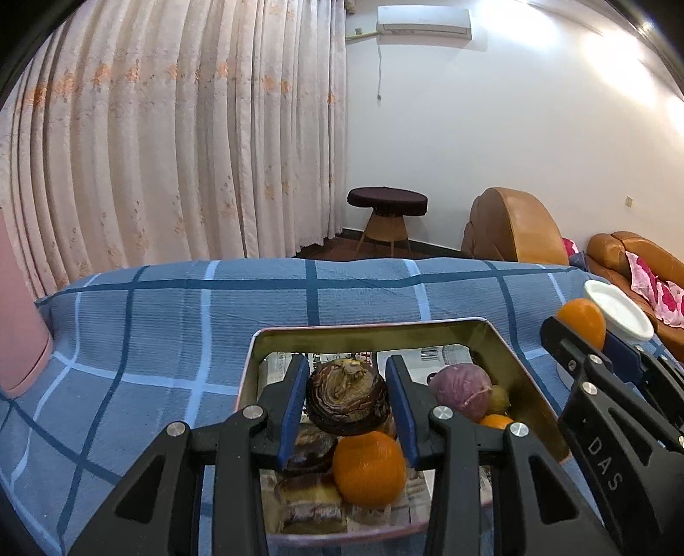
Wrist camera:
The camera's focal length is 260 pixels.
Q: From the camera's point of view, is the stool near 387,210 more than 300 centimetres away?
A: nope
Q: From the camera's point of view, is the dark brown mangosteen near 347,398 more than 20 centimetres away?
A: nope
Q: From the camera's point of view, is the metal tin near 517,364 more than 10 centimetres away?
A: yep
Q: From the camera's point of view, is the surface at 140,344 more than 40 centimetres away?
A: nope
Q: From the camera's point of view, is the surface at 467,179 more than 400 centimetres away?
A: nope
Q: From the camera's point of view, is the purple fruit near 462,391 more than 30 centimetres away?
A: nope
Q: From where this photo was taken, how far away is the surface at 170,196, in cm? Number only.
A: 86.8
